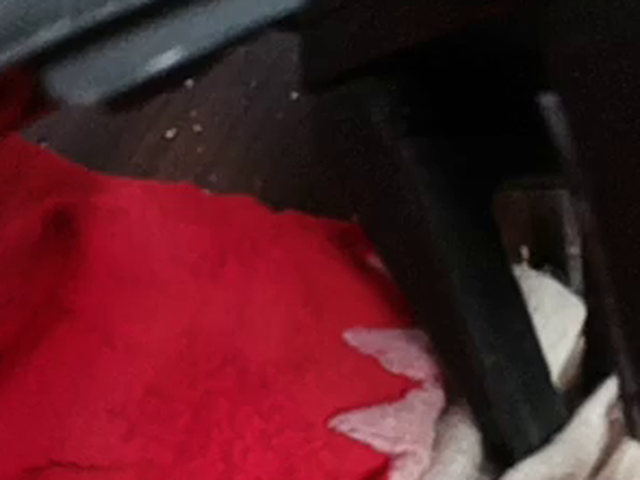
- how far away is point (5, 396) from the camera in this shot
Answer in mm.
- 87 millimeters
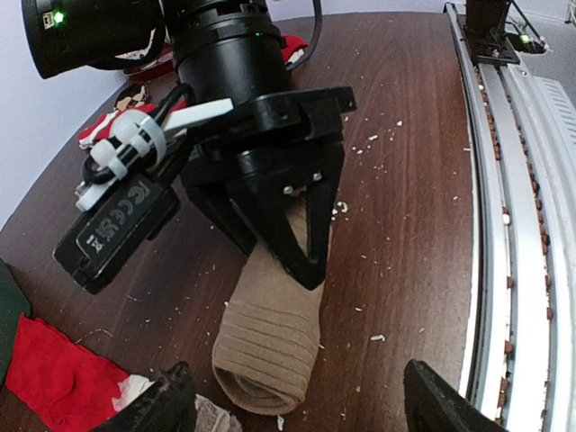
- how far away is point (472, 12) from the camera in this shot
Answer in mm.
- 301 millimeters
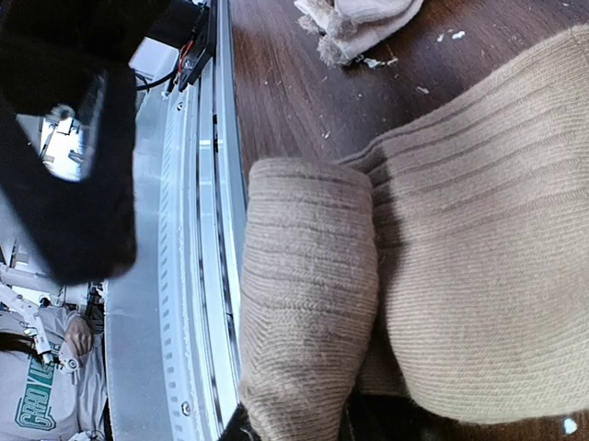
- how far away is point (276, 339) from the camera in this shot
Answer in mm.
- 62 millimeters
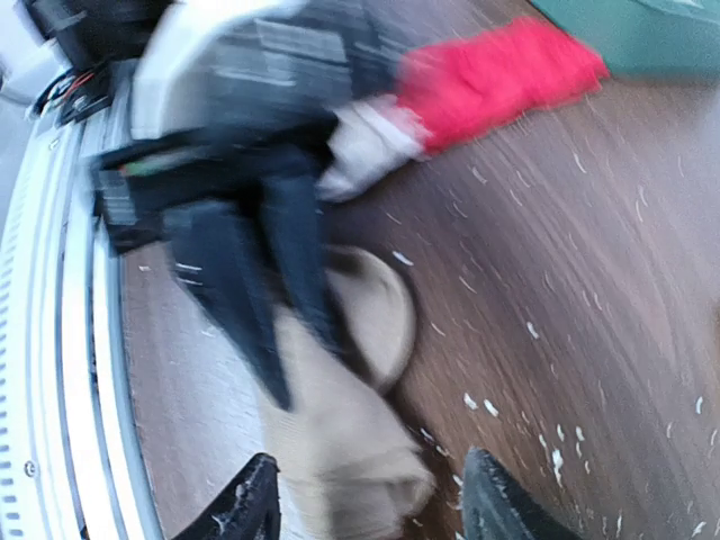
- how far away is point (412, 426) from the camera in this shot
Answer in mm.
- 153 millimeters
